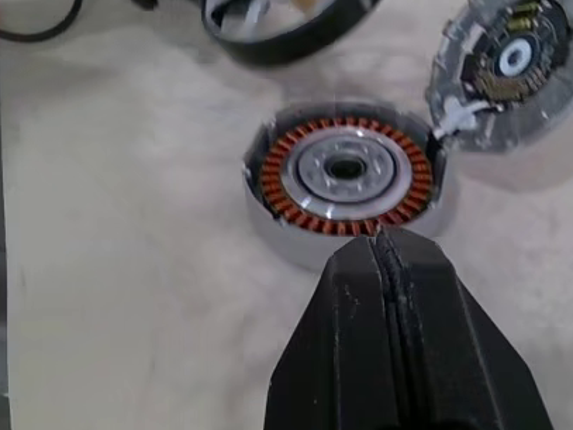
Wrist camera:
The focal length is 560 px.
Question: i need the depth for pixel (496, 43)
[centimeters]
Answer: 24.3

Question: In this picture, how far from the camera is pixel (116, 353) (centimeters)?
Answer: 23.0

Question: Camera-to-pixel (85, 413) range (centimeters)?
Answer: 21.5

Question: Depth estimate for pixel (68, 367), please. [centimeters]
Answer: 22.8

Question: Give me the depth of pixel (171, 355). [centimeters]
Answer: 22.7

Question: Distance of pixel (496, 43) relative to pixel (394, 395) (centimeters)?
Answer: 22.1

